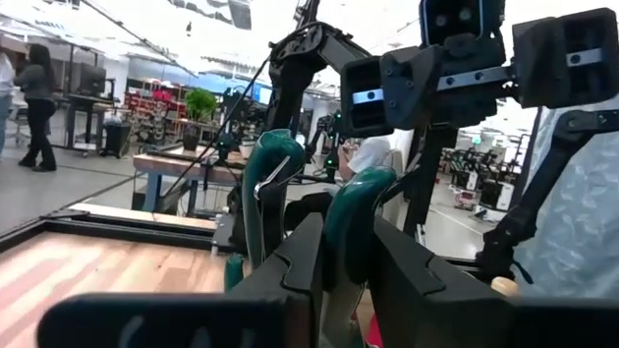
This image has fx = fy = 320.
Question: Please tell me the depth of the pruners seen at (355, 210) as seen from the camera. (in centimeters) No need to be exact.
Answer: 9 cm

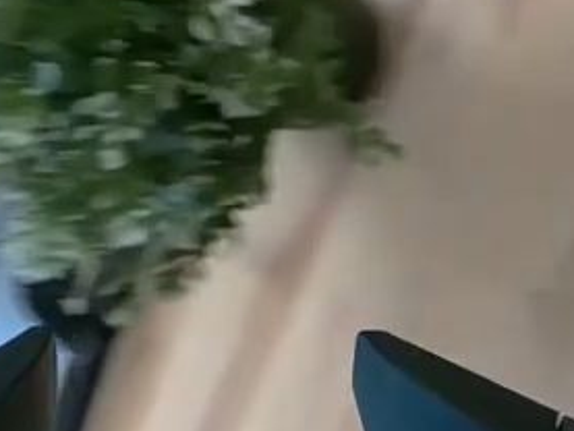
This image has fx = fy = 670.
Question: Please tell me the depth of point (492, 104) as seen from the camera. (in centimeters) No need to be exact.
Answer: 28 cm

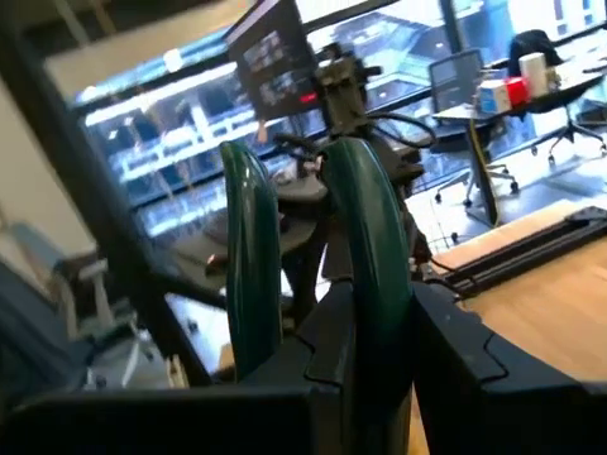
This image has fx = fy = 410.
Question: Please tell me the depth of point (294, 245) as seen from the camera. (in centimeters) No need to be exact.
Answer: 102 cm

